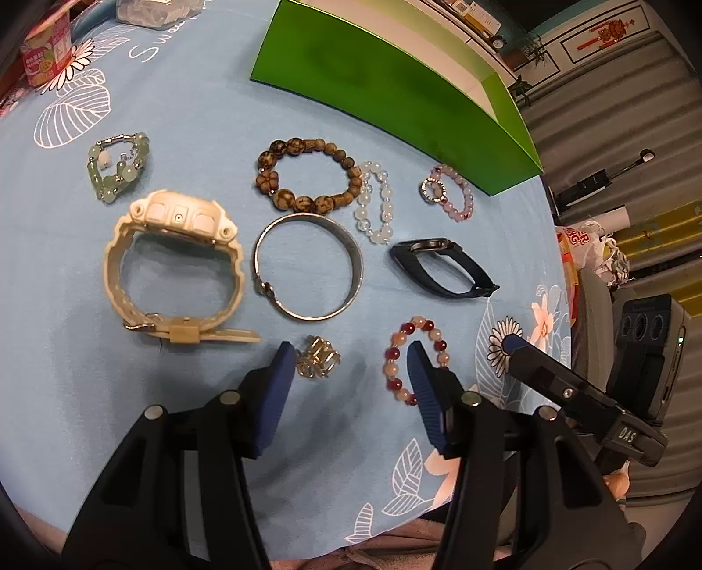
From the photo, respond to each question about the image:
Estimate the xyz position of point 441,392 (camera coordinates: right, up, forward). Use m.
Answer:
(0.030, -0.038, 0.081)

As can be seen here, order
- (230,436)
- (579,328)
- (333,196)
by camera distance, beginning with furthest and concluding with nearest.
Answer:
(579,328)
(333,196)
(230,436)

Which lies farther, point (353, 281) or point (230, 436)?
point (353, 281)

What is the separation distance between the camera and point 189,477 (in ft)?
0.29

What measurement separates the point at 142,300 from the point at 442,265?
7.80 inches

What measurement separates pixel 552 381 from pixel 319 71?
23.5 centimetres

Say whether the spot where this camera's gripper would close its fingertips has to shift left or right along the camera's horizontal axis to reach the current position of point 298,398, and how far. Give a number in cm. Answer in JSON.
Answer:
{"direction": "left", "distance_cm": 2.7}

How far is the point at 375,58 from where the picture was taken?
0.13 metres

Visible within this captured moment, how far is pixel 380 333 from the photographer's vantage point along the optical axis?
15.9 centimetres

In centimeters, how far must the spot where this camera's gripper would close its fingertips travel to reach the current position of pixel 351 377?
2.5

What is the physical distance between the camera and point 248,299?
12.5 centimetres

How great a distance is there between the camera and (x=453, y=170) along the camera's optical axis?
0.23 meters

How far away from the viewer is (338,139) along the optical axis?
175 millimetres

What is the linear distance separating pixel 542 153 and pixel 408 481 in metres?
2.72

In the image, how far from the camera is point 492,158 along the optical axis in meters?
0.21

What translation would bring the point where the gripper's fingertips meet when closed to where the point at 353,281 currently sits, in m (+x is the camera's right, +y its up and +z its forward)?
(0.002, 0.033, 0.025)

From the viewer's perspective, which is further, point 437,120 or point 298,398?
point 437,120

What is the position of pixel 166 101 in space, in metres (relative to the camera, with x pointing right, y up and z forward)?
(-0.118, 0.113, 0.114)

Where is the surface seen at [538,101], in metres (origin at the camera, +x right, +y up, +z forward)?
(1.857, 1.748, 1.735)

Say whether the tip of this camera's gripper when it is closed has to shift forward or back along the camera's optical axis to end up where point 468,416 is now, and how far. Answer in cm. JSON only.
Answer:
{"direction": "back", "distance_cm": 6.2}

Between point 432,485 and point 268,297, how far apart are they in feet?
0.60

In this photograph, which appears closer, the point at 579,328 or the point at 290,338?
the point at 290,338

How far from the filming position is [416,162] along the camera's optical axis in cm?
21.3

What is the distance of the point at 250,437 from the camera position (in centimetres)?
6.0

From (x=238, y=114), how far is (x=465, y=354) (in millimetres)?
240

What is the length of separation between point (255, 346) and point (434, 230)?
156 mm

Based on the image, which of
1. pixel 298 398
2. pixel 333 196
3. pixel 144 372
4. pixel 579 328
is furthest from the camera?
pixel 579 328
